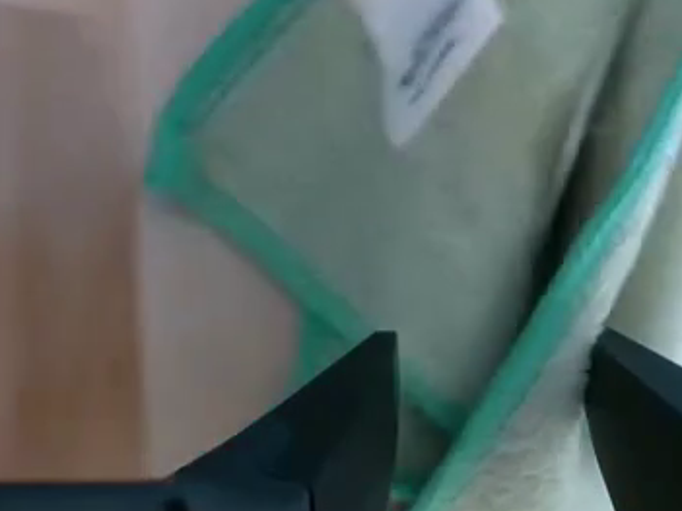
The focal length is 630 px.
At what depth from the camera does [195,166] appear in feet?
0.380

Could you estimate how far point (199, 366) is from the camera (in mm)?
114

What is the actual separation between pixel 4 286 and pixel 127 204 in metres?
0.022

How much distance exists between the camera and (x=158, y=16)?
115 mm

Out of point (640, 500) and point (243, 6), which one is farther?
point (243, 6)

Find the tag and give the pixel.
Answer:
(434, 18)

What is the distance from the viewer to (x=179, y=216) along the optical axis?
11.4 cm

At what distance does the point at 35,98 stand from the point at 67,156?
0.010 meters

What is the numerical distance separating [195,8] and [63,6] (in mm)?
21

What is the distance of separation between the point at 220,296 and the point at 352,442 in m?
0.052

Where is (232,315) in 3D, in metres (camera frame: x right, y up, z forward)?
(-0.019, -0.011, 0.117)

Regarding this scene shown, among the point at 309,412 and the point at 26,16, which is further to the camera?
the point at 26,16

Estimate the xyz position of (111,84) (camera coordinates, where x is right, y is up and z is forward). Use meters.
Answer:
(-0.038, 0.029, 0.111)

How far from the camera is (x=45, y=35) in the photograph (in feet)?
0.352

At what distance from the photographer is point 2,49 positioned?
10.5 cm

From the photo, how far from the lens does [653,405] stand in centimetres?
7.3

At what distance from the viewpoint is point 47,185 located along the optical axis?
0.348 ft
